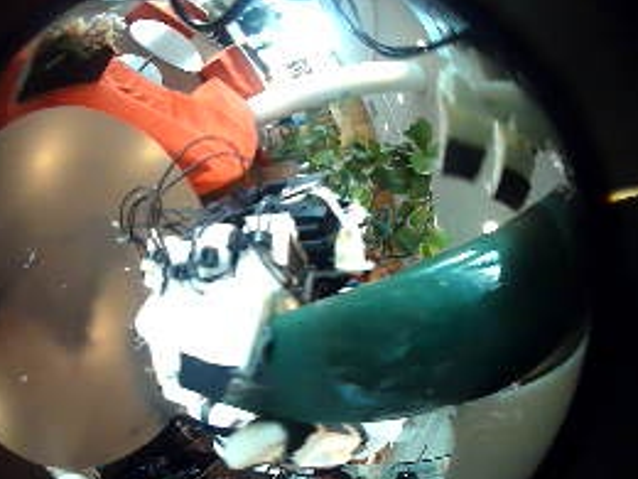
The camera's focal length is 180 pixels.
**Question:** How distant is the point at (146,180) from the point at (119,241)? Answer in mm.
**Answer:** 204 mm

**Question:** Could you estimate how far the point at (305,121) is from the camera? Answer in mm.
**Answer:** 3799 mm

**Question:** From where this photo was taken, how far away is the point at (266,175)? Answer in mm.
**Answer:** 2891 mm

**Question:** Estimate how far from the lens the point at (119,241) is. Answer in mm.
**Answer:** 260 mm

**Question:** Estimate, in the real 3D scene, the distance from the point at (266,175) to the point at (119,364). Answer in mm.
**Answer:** 3048 mm

**Question:** Please tell me the depth of the point at (195,436) as seen from the camera. Answer in mm.
**Answer:** 284 mm

**Question:** Report the point-to-point distance between the point at (168,138) and the point at (195,436). Answer in mm.
**Answer:** 1208 mm

**Question:** Please tell me the depth of the point at (146,180) as seen from the camera. Answer in mm.
**Answer:** 364 mm

